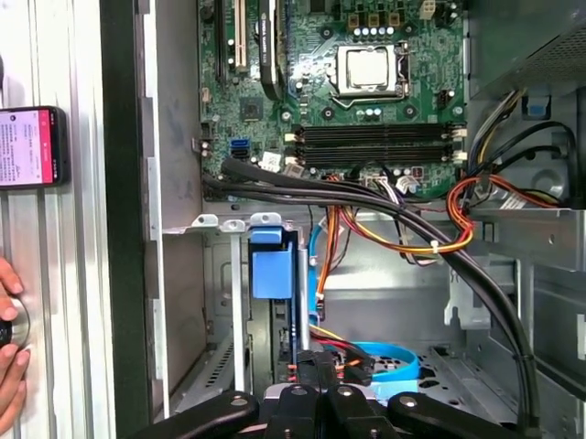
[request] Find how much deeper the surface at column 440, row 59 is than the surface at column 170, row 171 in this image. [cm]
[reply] 5.6
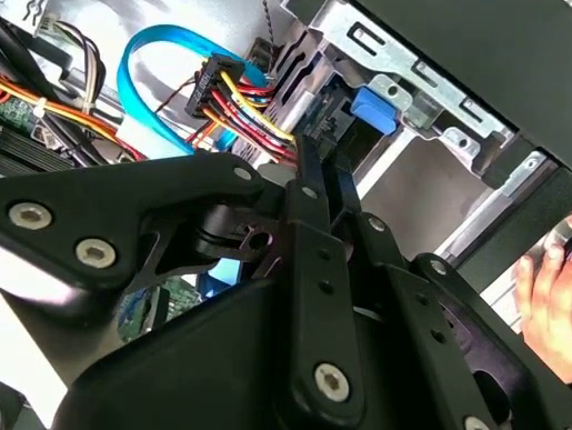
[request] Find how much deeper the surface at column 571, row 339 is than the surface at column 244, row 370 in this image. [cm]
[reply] 31.7
